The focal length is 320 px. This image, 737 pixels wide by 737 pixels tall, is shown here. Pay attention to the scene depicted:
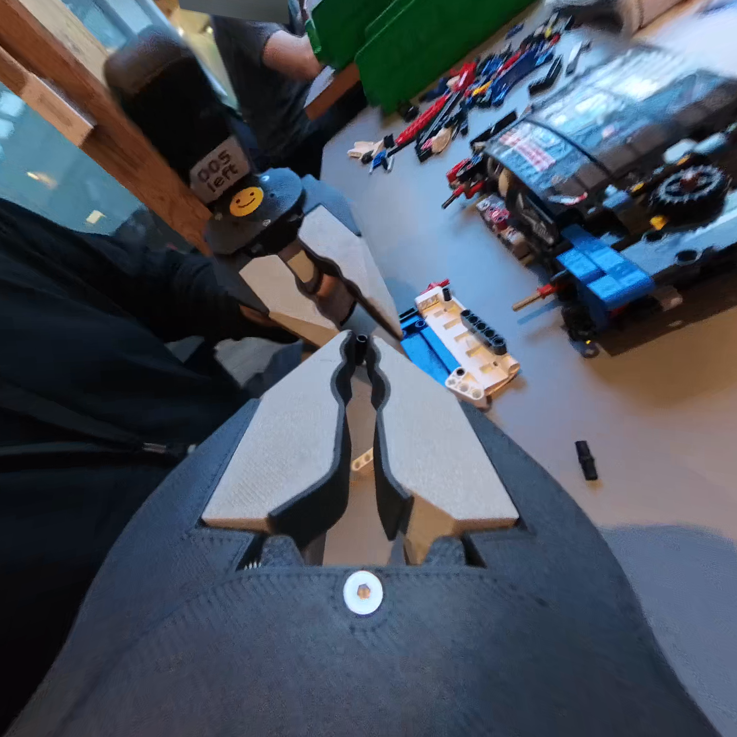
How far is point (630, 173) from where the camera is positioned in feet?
0.460

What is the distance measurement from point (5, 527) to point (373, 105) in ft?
2.377

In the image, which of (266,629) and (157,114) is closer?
(266,629)

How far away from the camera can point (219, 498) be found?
0.067 metres

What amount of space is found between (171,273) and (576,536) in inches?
17.82

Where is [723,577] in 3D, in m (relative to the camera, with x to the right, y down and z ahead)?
(0.112, 0.066, 0.105)

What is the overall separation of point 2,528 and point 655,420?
0.347 m

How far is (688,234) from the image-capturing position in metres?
0.122

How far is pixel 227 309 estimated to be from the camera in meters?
0.365

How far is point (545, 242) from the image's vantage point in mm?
159

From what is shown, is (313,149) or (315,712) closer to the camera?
(315,712)

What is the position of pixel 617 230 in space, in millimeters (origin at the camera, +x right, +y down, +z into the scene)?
(106, -59, 140)

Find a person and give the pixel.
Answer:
(268, 67)

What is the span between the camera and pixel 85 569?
0.200m

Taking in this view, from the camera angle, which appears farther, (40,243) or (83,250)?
(83,250)

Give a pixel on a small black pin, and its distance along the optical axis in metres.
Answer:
[360,344], 0.133 metres

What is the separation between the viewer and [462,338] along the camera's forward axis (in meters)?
0.214

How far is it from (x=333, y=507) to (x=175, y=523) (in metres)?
0.031

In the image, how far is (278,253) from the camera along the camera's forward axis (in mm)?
217
